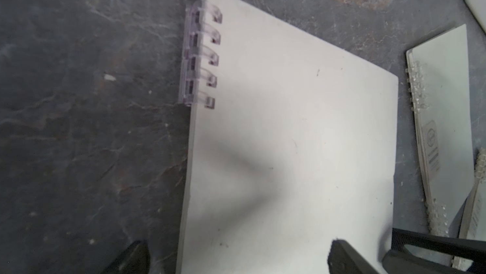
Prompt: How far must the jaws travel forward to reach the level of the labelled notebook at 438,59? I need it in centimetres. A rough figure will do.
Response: About 19 centimetres, forward only.

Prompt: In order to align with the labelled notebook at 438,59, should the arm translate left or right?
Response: For the labelled notebook at 438,59, it's right.

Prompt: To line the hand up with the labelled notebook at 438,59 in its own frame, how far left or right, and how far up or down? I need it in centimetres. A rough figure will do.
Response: Move the gripper 23 centimetres right and 5 centimetres up.

